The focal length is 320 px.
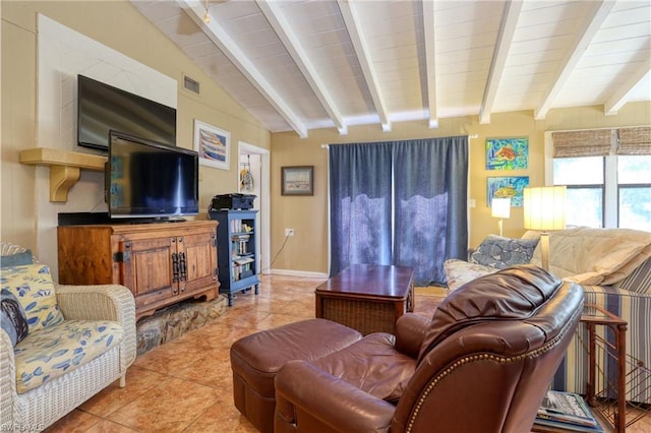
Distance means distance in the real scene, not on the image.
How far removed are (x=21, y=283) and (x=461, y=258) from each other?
444cm

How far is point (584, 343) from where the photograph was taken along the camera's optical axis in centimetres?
175

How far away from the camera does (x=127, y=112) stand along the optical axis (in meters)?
2.82

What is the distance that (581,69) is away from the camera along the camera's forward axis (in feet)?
11.2

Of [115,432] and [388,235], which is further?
[388,235]

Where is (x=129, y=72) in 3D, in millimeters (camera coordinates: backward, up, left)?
(-2949, 1331, 1811)

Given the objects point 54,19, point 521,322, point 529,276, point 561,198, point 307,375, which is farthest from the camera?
point 54,19

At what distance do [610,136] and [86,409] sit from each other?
5.73m

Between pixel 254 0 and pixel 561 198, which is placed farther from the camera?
pixel 254 0

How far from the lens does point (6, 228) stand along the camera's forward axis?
2.15 m

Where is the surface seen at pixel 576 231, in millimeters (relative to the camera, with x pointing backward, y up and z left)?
(-2695, -125, -2119)

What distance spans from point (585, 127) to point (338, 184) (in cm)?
330

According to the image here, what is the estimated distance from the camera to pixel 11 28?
84.0 inches

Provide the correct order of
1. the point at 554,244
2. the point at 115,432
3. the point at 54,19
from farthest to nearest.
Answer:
the point at 554,244 > the point at 54,19 > the point at 115,432

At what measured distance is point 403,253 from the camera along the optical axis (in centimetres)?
464

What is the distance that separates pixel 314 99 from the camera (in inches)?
171

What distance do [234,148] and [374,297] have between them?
3.12 m

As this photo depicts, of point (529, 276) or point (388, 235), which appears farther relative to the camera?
point (388, 235)

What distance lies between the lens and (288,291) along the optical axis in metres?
4.28

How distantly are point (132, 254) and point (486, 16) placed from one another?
355 cm

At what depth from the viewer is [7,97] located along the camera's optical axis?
2131 millimetres

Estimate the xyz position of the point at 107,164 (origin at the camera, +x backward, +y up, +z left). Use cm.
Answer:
(-241, 40, 165)

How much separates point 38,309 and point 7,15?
1.94 m
